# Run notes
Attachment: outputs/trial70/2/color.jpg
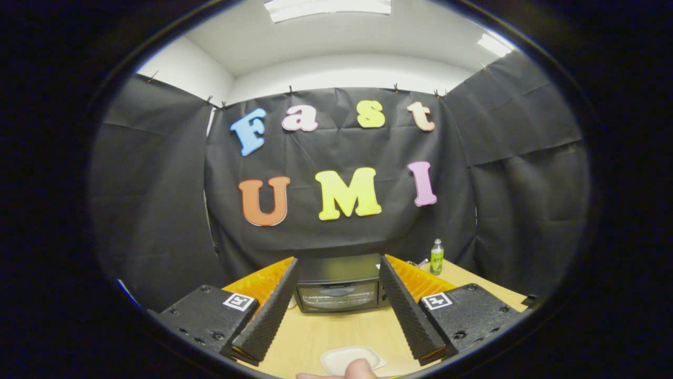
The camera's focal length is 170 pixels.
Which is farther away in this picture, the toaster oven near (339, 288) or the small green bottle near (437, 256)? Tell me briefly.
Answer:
The small green bottle is farther.
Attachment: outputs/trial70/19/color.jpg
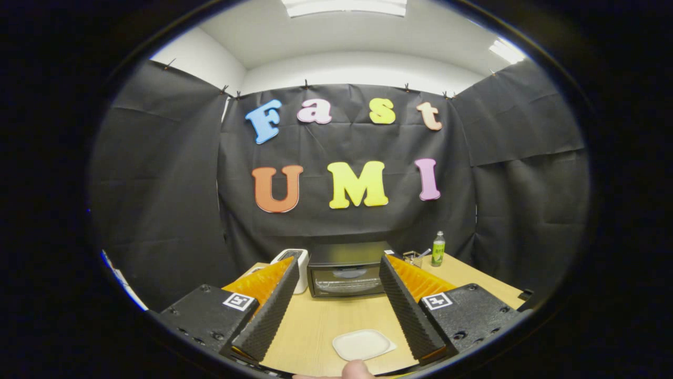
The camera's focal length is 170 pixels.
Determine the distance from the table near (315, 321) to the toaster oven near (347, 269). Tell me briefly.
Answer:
~9.0 inches
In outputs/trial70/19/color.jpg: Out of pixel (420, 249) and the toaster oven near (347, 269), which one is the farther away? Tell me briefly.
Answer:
Pixel (420, 249) is farther.
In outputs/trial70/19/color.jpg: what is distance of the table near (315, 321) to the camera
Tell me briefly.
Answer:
Somewhere near 15.3 inches.
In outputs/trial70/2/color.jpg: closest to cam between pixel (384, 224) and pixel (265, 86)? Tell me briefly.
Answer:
I'd say pixel (384, 224).
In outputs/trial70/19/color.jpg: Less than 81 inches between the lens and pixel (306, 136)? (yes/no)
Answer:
yes
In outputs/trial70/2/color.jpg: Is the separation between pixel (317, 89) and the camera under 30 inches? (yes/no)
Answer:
no
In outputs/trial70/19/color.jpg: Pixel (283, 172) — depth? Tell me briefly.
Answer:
Its depth is about 38.0 inches.
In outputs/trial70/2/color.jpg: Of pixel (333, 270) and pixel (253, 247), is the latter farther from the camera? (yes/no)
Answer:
yes
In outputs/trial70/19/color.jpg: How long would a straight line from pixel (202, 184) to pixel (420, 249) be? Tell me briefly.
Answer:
Estimated: 55.0 inches.
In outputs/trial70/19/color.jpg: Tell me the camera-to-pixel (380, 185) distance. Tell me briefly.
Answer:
It's about 39.3 inches away.
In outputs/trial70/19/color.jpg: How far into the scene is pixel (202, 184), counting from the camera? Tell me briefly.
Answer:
29.8 inches or so.
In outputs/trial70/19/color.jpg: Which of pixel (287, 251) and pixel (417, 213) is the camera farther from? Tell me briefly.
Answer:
Pixel (417, 213) sits farther back.
